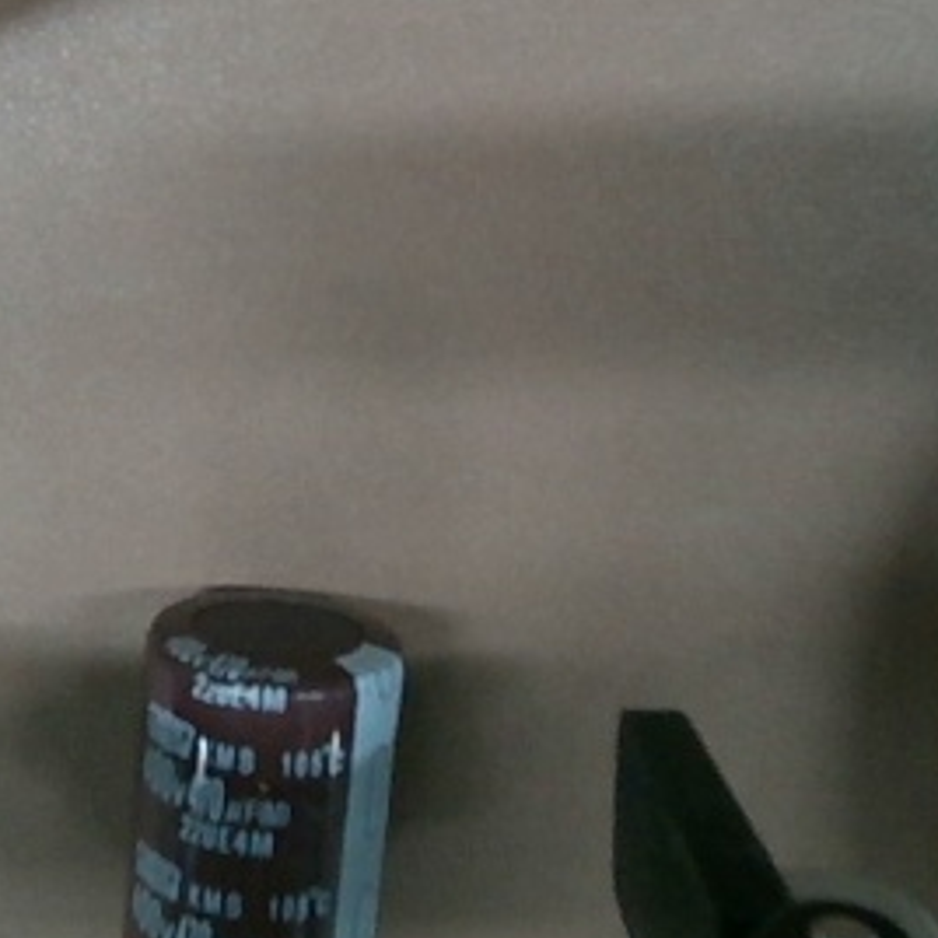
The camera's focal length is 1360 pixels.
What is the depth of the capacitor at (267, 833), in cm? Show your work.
True size ~ 2.7 cm
Edges: (138, 822), (382, 843)
Size in pixels = sqrt((382 - 138)**2 + (843 - 822)**2) = 245 px
Distance from the camera = focal length * true size / size in pixels = 1360 * 2.7 / 245 = 15.0 cm
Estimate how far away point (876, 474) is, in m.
0.165
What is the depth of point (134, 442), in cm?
17.1
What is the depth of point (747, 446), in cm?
16.6
